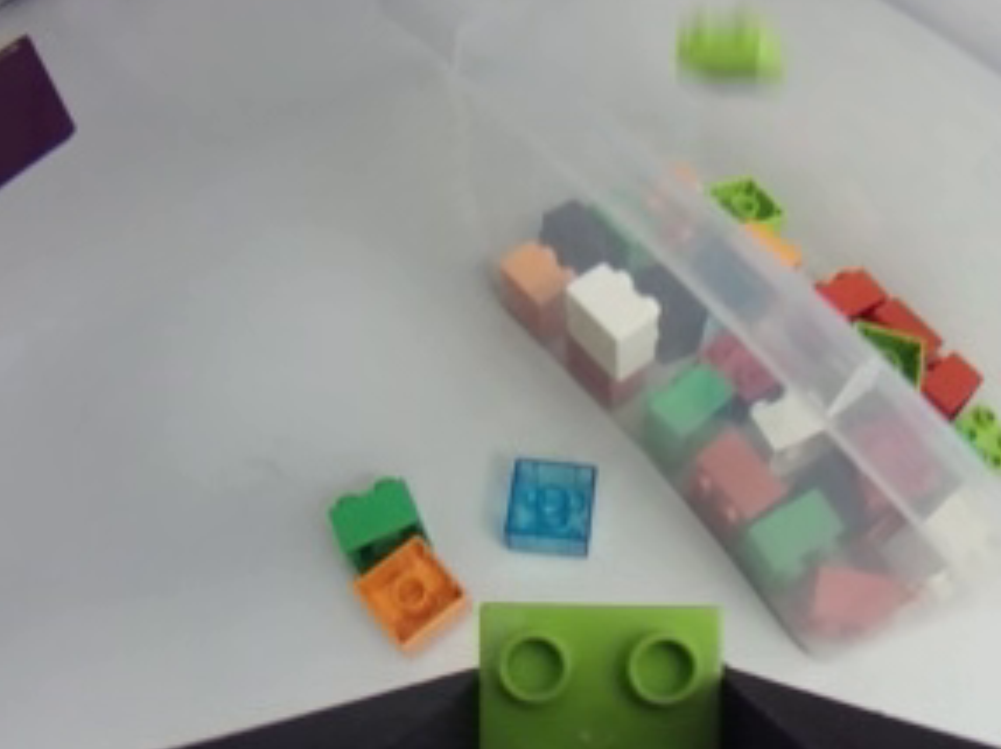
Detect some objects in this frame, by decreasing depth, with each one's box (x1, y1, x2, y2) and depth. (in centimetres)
1. orange toy brick: [816, 270, 886, 318], 33.7 cm
2. orange toy brick: [497, 242, 574, 343], 32.3 cm
3. orange toy brick: [920, 354, 984, 420], 31.7 cm
4. blue translucent toy brick: [504, 458, 595, 556], 30.2 cm
5. orange toy brick: [354, 536, 469, 651], 29.1 cm
6. white toy brick: [564, 266, 662, 382], 28.3 cm

